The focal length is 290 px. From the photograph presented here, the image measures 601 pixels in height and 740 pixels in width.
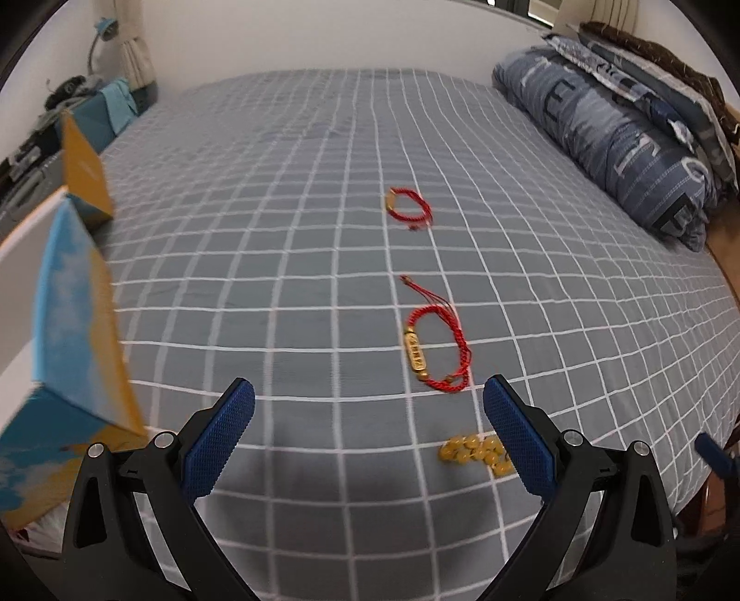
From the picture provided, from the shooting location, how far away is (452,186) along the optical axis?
15.01 inches

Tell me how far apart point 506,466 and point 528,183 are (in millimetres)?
477

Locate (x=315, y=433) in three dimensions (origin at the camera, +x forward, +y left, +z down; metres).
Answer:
(0.172, 0.035, 0.086)

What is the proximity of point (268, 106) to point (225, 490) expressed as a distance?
857 mm

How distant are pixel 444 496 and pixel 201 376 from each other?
19.3 cm

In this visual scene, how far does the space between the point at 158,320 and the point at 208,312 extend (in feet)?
0.18

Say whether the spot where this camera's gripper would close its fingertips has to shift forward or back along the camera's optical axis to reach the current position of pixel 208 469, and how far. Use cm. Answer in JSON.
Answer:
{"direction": "back", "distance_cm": 6.5}

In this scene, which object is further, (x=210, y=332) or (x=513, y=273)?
(x=513, y=273)

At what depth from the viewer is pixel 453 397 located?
0.19 m

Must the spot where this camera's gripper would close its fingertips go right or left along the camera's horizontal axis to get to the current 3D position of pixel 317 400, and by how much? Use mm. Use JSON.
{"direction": "left", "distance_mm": 34}

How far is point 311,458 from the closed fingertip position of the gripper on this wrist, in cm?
8.1

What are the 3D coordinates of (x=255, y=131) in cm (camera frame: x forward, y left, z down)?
(51.7, 25.2, -38.8)

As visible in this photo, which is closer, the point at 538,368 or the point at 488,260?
the point at 538,368

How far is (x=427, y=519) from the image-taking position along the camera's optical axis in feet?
0.44

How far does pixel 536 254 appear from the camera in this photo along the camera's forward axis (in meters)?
0.29

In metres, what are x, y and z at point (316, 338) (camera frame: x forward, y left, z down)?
(0.211, 0.039, 0.026)

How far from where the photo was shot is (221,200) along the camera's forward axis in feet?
1.08

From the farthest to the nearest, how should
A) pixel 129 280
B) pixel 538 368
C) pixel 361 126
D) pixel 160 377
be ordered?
pixel 361 126 > pixel 129 280 > pixel 538 368 > pixel 160 377

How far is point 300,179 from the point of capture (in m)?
0.37

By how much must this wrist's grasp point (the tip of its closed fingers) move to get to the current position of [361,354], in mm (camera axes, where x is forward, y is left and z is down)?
(75, 4, 2)

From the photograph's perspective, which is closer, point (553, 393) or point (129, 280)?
point (553, 393)

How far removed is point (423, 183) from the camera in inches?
14.88

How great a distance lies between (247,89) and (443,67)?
729mm

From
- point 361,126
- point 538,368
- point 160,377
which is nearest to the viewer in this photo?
point 160,377

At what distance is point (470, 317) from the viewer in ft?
0.76

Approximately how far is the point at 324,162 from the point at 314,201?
0.419 ft

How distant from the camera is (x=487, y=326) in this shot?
22.6 centimetres
